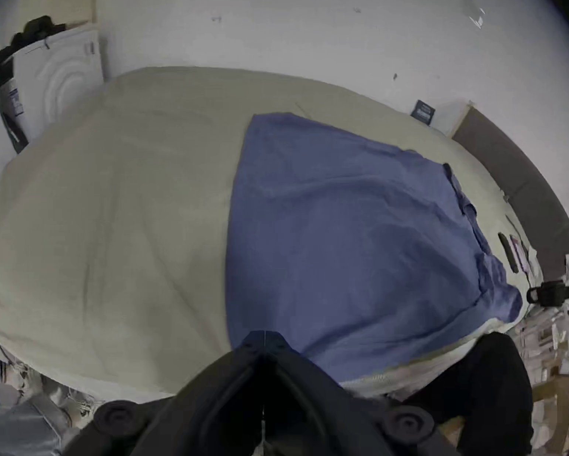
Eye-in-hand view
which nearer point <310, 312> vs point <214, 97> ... Point <310, 312>
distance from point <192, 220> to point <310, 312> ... 16.7 cm
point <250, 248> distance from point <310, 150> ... 23.9 cm
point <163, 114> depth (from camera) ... 37.5 cm
